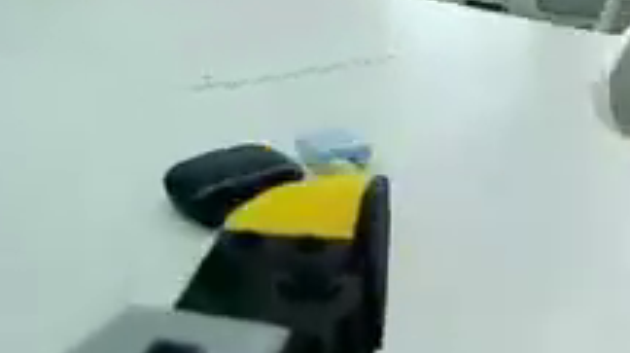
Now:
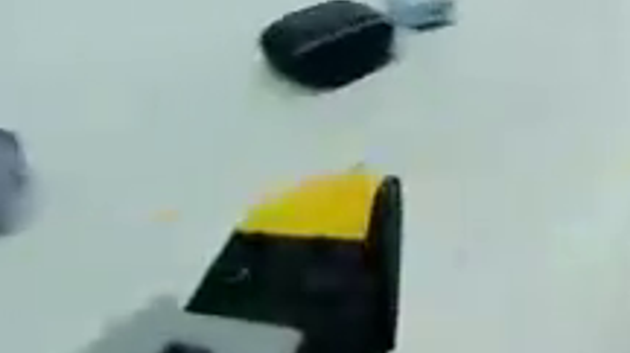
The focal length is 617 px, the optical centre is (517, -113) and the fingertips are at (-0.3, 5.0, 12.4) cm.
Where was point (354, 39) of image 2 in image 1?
[257, 185]
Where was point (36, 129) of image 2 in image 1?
out of view
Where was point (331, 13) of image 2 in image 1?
[241, 156]
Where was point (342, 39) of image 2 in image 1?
[248, 183]
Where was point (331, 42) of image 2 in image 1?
[235, 186]
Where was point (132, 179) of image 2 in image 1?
[24, 292]
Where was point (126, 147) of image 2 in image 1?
[24, 263]
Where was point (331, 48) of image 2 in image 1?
[234, 191]
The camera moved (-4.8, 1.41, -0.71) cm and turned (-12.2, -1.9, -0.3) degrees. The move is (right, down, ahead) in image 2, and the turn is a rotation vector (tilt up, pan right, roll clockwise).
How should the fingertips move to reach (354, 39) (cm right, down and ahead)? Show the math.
In image 1: (257, 185)
Lens distortion: too large to triangulate
Estimated depth ≈ 35.0 cm
Right of the camera ≈ -9.7 cm
Down from the camera ≈ 9.0 cm
From the fingertips = (right, down, depth) - fingertips = (-9.7, 9.0, 35.0) - (-0.3, 5.0, 12.4) = (-9.4, 4.0, 22.6) cm
If I closed now, would that point be between the fingertips? no
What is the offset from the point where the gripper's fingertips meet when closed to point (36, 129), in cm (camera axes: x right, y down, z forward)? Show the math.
In image 1: out of view, so can't triangulate
Estimated depth ≈ 21.9 cm
Right of the camera ≈ -24.0 cm
Down from the camera ≈ 12.0 cm
From the fingertips = (right, down, depth) - fingertips = (-24.0, 12.0, 21.9) - (-0.3, 5.0, 12.4) = (-23.7, 7.0, 9.5) cm
If I closed now, would that point be between the fingertips? no
